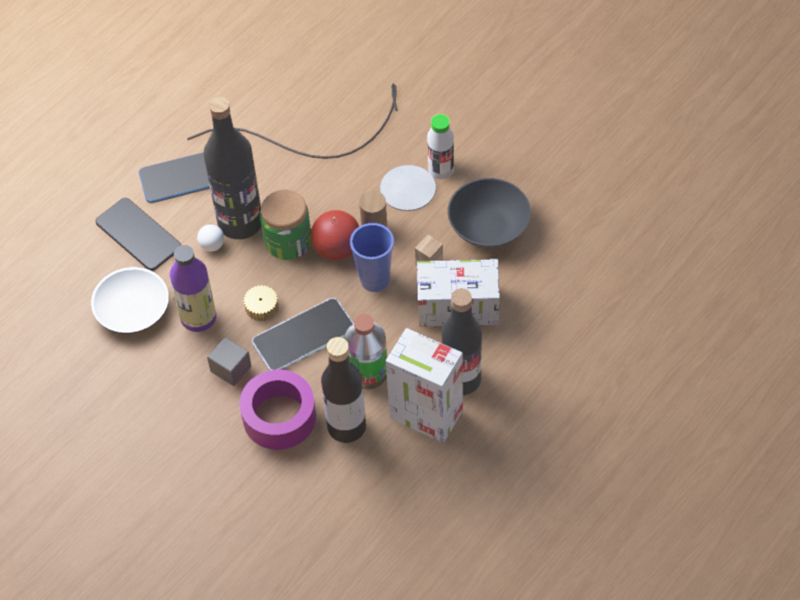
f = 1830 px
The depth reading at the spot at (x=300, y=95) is 3.15m.
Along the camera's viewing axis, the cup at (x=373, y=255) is 2.92m out.
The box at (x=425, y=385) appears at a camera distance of 2.65m.
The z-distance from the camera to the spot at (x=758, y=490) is 2.71m.
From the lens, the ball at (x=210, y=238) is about 2.94m away.
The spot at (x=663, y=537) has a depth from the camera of 2.67m.
